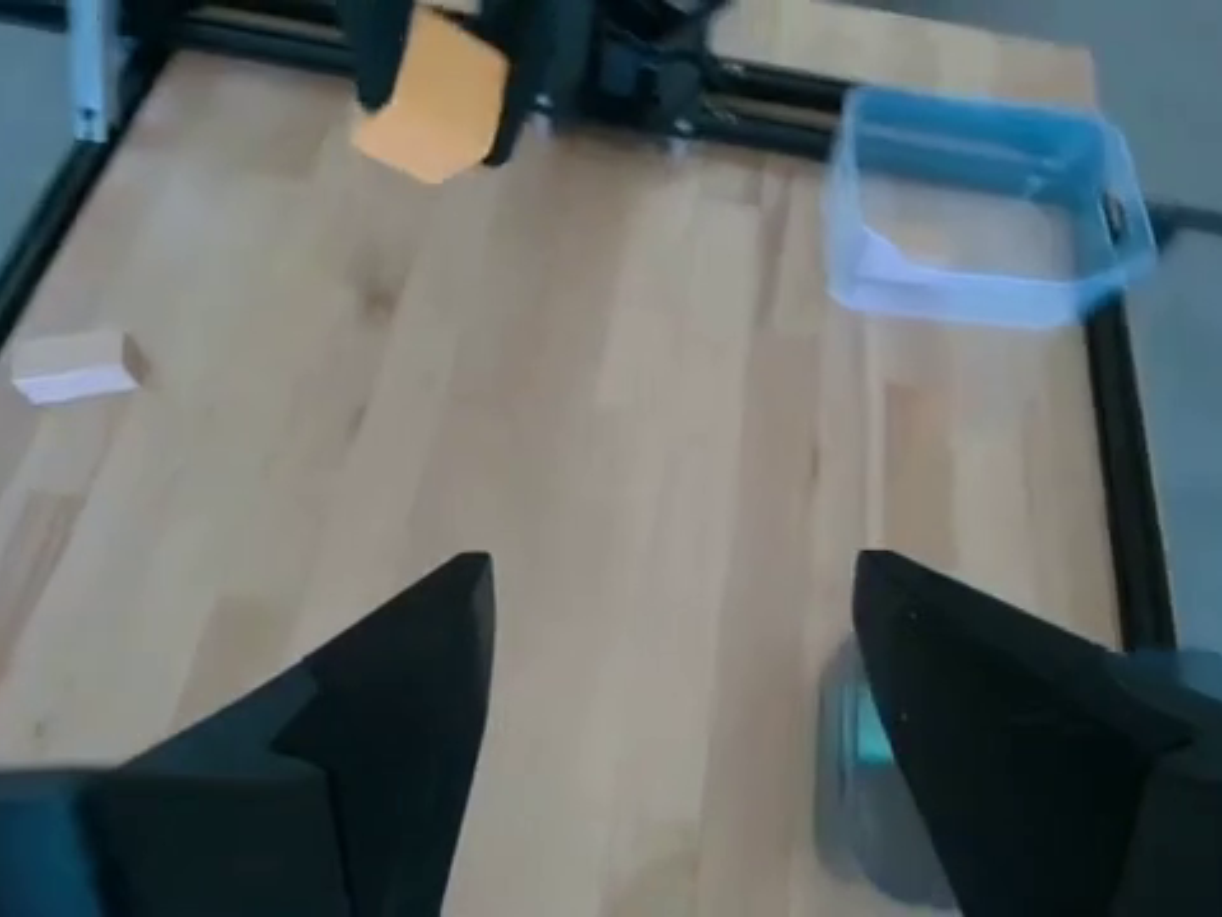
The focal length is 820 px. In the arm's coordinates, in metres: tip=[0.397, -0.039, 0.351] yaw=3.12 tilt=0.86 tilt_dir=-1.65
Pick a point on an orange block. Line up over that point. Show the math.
Orange block: pixel (428, 136)
Spot straight below the gripper: (569, 826)
Error right in the image ≈ -0.054 m
Error up in the image ≈ 0.143 m
Image right, in the arm's axes = (cos(yaw), sin(yaw)) = (cos(3.12), sin(3.12)) = (-1.000, 0.022)
Image up, in the arm's axes = (-sin(yaw), cos(yaw)) = (-0.022, -1.000)
Move = error right × image right + error up × image up = -0.054 × (-1.000, 0.022) + 0.143 × (-0.022, -1.000) = (0.051, -0.144) m
Target = tip + move = (0.397, -0.039) + (0.051, -0.144) = (0.448, -0.183) m
Length of the move = √(0.051² + (-0.144)²) = 0.153 m
Lined up already (within 0.02 m)? 0.153 ≥ 0.02, so no
